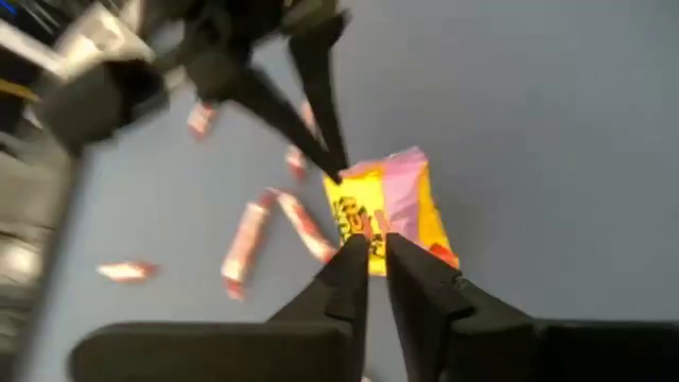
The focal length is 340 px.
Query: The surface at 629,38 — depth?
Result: 184 mm
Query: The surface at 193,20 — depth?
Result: 138 mm
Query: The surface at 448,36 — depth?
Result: 254 mm
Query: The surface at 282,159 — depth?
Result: 304 mm
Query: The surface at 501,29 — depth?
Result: 231 mm
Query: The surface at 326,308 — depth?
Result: 62 mm
